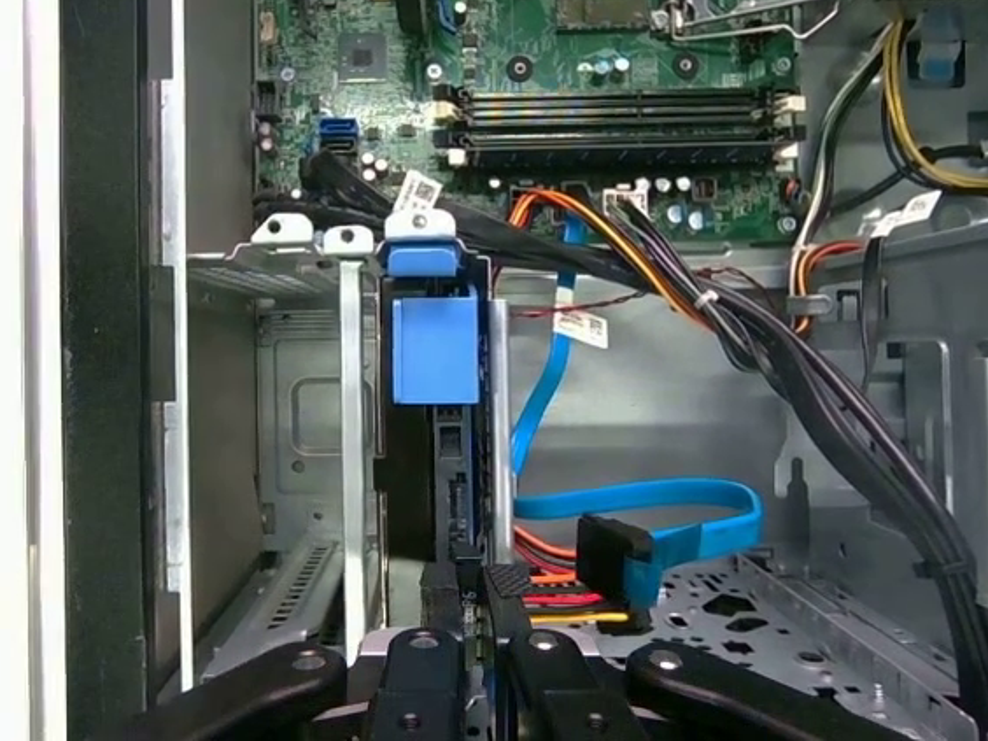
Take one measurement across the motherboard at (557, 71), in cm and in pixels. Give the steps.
Real size ≈ 24.5 cm
Edges: (258, 71), (796, 71)
Size in pixels = 796 − 258 = 538 px
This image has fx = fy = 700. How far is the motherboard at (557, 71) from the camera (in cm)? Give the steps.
Depth = focal length × real size ÷ size in pixels = 700 × 24.5 ÷ 538 = 31.9 cm
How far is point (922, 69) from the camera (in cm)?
32.1
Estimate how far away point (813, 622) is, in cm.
24.6
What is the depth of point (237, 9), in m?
0.292
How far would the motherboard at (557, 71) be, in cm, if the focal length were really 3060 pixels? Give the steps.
Depth = focal length × real size ÷ size in pixels = 3060 × 24.5 ÷ 538 = 139.3 cm
